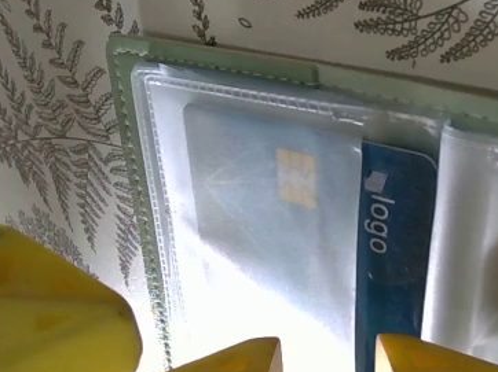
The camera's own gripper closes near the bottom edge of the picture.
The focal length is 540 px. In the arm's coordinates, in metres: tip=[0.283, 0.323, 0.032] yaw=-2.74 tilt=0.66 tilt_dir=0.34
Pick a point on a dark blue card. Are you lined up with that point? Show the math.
Dark blue card: at (394, 240)
Going straight down, the gripper lands at: (373, 318)
Gap right in the picture ≈ 0.004 m
Gap up in the picture ≈ 0.019 m
Picture right, in the arm's axes = (cos(yaw), sin(yaw)) = (cos(-2.74), sin(-2.74)) = (-0.920, -0.391)
Picture up, in the arm's axes = (-sin(yaw), cos(yaw)) = (0.391, -0.920)
Move = gap right × picture right + gap up × picture up = 0.004 × (-0.920, -0.391) + 0.019 × (0.391, -0.920) = (0.004, -0.019) m
Target = tip + move = (0.283, 0.323) + (0.004, -0.019) = (0.287, 0.304) m
Distance to move = √(0.004² + (-0.019)²) = 0.019 m
Lined up (within 0.02 m)? 0.019 < 0.02, so yes
